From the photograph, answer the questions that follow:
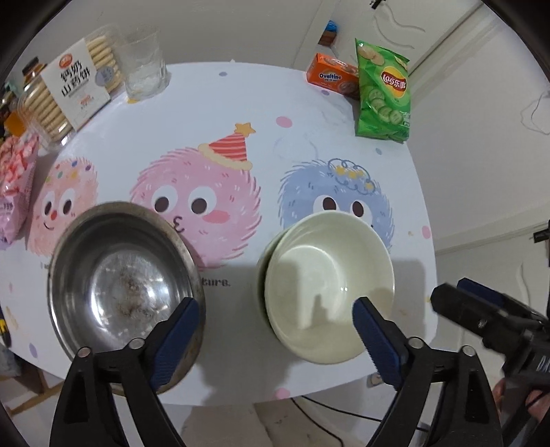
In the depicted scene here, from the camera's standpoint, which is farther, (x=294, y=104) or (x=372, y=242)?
(x=294, y=104)

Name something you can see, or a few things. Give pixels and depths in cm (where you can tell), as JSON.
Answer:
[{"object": "round cartoon-print table", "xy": [261, 113], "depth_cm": 27.7}, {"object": "glass", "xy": [144, 69]}, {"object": "orange Ovaltine box", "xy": [332, 74], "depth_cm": 29.0}, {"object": "biscuit box", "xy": [69, 89]}, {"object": "steel bowl", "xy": [120, 285], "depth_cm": 18.6}, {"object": "green chip bag", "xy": [383, 93], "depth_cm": 25.1}]

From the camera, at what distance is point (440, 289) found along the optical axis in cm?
9.7

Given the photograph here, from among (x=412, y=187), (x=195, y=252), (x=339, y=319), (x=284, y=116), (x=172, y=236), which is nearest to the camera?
(x=172, y=236)

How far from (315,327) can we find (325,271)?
0.180ft

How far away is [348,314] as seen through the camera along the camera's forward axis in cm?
18.6

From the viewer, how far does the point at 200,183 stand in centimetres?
23.5

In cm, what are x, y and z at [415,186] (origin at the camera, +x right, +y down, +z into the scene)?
(26.2, -10.3, 32.8)

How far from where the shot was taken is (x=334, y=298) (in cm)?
19.7

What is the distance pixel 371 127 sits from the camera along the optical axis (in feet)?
0.973

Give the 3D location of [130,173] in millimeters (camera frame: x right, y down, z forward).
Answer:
(-187, -87, 215)

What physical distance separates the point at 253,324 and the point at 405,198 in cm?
31.2

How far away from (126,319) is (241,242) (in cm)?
16.3

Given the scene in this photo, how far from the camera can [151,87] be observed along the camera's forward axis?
227 millimetres

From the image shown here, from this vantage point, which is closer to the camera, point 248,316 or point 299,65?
point 248,316

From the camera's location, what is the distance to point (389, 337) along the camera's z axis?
0.073 m

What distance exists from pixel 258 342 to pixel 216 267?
9.5cm

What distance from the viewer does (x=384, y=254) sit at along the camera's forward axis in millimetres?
166
